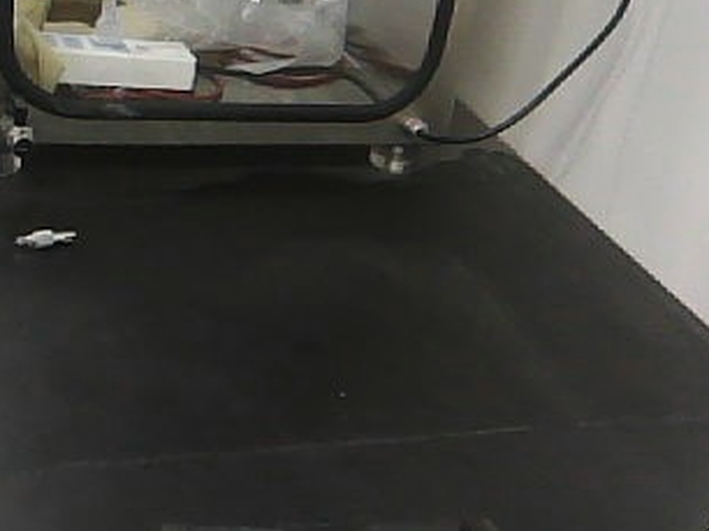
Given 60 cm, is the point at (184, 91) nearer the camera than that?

No

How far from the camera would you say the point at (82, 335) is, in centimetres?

Looks like 78.4 cm.

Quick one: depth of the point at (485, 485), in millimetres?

Estimated at 720 mm.

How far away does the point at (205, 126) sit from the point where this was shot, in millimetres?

Its depth is about 1012 mm.

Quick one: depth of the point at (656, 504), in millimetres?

Somewhere near 738 mm.

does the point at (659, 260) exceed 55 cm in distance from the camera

Yes

